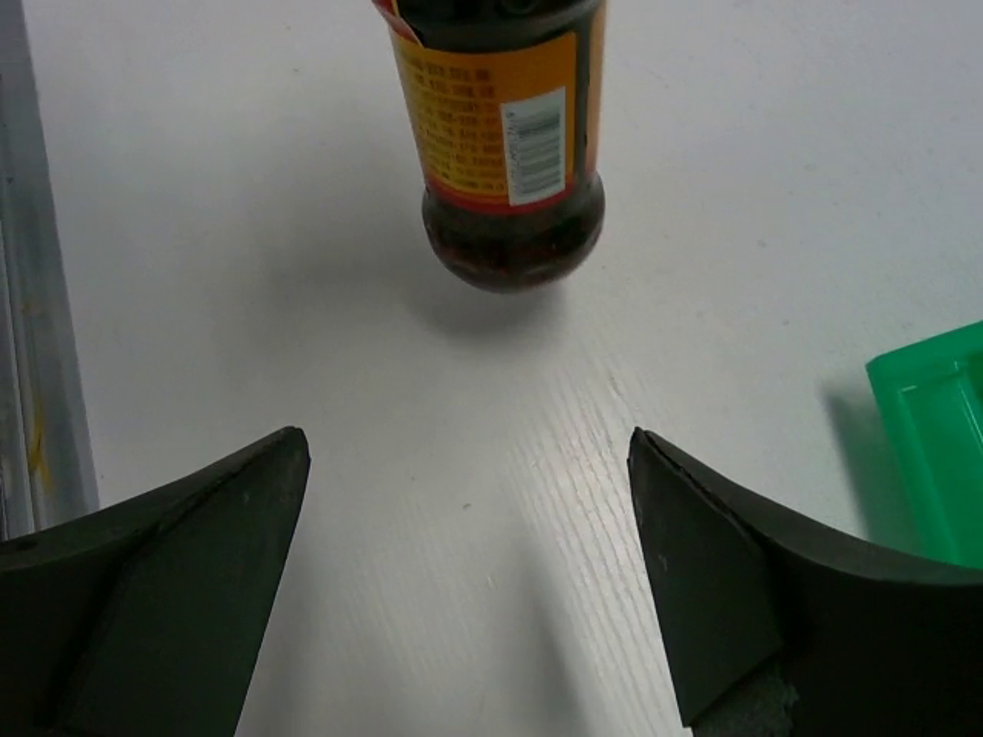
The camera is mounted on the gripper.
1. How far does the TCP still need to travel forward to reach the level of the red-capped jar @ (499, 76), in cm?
6.8 cm
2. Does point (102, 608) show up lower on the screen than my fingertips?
yes
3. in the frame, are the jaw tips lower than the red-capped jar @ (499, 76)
yes
